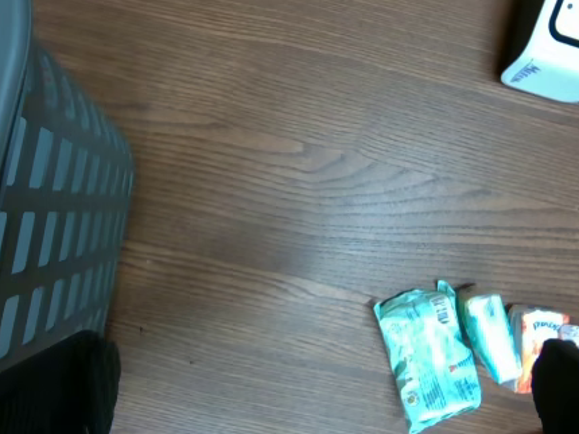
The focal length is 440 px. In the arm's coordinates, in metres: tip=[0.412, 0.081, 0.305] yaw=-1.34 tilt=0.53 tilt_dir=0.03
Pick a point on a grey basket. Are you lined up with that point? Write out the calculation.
Grey basket: at (18, 305)
Spot straight below the gripper: (280, 259)
Gap right in the image ≈ -0.116 m
Gap up in the image ≈ -0.006 m
Image right, in the arm's axes = (cos(yaw), sin(yaw)) = (cos(-1.34), sin(-1.34)) = (0.229, -0.973)
Image up, in the arm's axes = (-sin(yaw), cos(yaw)) = (0.973, 0.229)
Move = gap right × image right + gap up × image up = -0.116 × (0.229, -0.973) + (-0.006) × (0.973, 0.229) = (-0.032, 0.111) m
Goal = tip + move = (0.412, 0.081) + (-0.032, 0.111) = (0.380, 0.192) m
Length of the move = √((-0.032)² + 0.111²) = 0.116 m
Lined up (within 0.02 m)? 0.116 ≥ 0.02, so no
